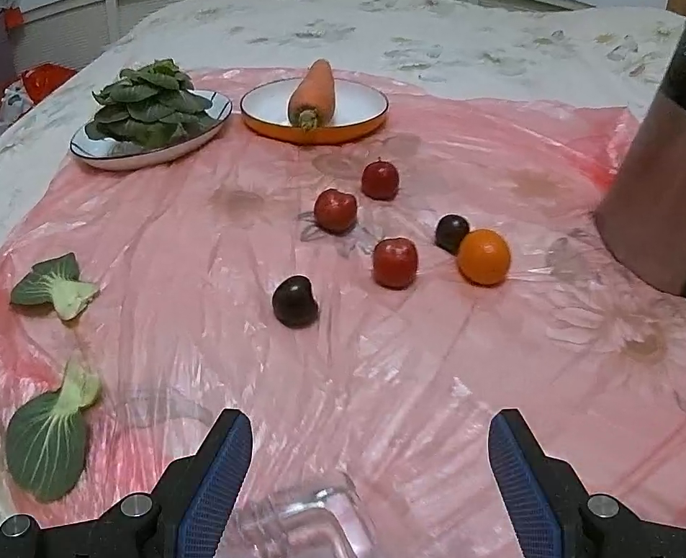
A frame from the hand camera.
Query: Please report the distance between the lens and the spot at [19, 184].
[a] 39.2 cm [b] 84.4 cm
Result: a
Query: Now find how far the spot at [19, 184] is from the spot at [566, 547].
[a] 172.1 cm [b] 54.5 cm [c] 30.7 cm [d] 96.8 cm
Result: b
Query: Checking: how far is the spot at [586, 41] from my camera right now?
[a] 92.7 cm [b] 55.5 cm [c] 154.9 cm [d] 258.7 cm
Result: a
Query: Could you estimate how far the spot at [646, 398] is from the camera?
[a] 10.7 cm [b] 22.6 cm [c] 5.1 cm [d] 2.4 cm
Result: b
Query: How far is the spot at [647, 184] from where the picture was taken?
[a] 8.1 cm [b] 4.1 cm [c] 31.7 cm [d] 16.1 cm
Result: c
Query: What's the depth to the spot at [534, 80]?
[a] 128.7 cm [b] 68.6 cm
Result: b
